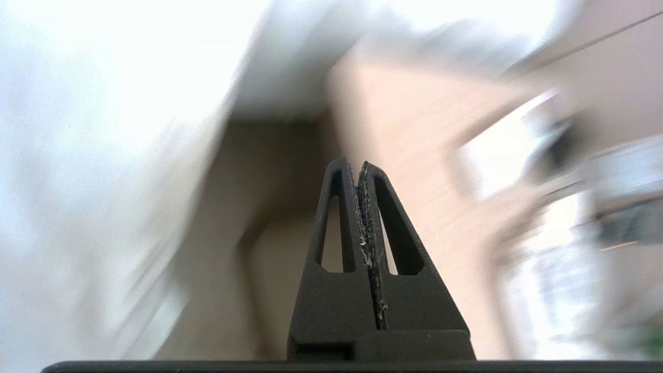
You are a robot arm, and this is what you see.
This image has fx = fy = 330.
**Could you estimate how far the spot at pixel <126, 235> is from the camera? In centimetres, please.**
I'd say 17.4cm.

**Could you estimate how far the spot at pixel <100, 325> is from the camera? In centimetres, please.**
I'd say 18.4cm.

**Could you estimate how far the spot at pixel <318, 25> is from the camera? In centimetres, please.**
I'd say 23.2cm.

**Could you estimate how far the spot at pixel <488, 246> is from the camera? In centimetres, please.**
I'd say 30.7cm.

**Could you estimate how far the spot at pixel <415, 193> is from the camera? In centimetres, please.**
I'd say 26.1cm.

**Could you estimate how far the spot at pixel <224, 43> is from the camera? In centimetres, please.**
I'd say 16.5cm.

